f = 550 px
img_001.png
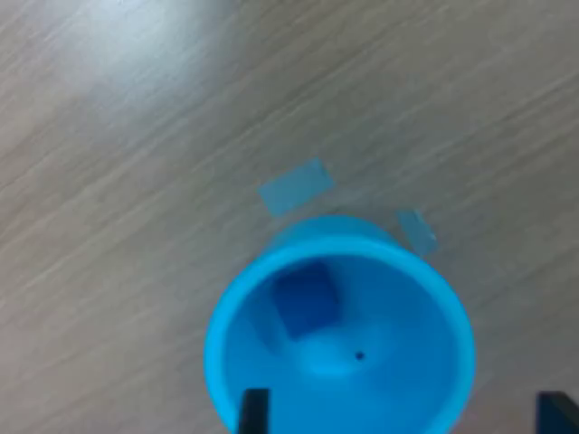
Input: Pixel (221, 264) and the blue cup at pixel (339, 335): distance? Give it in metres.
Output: 0.068 m
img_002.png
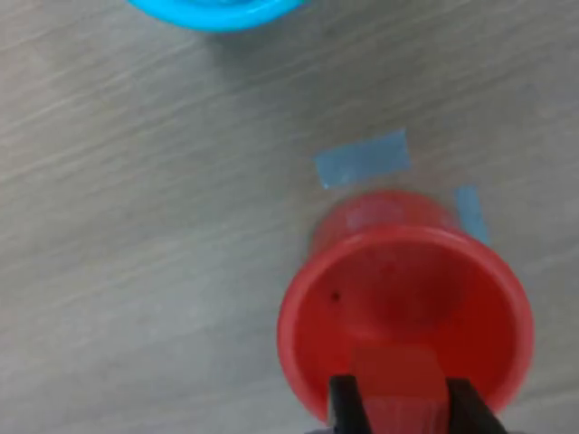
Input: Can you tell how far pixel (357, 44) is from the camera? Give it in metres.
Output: 0.247 m
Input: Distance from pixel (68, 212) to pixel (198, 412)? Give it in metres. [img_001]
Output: 0.123 m
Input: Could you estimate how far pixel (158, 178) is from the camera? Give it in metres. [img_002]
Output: 0.274 m
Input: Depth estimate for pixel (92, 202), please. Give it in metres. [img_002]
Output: 0.281 m
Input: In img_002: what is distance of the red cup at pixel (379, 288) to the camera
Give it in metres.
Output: 0.278 m
